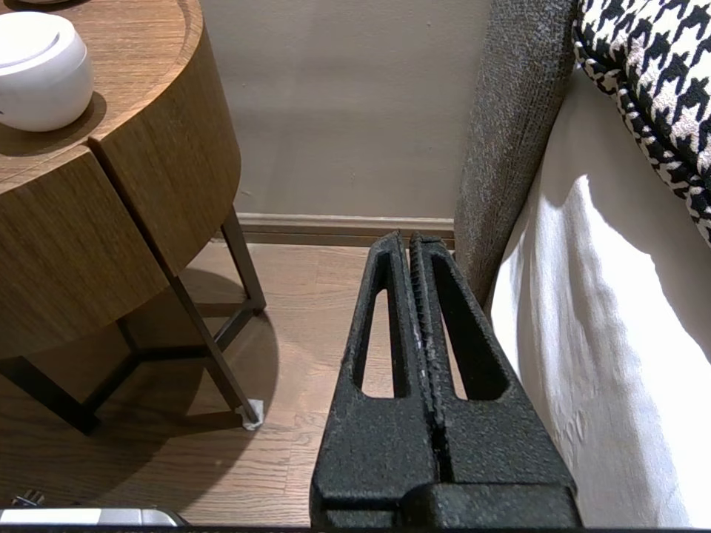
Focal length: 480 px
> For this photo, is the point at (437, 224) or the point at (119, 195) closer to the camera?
The point at (119, 195)
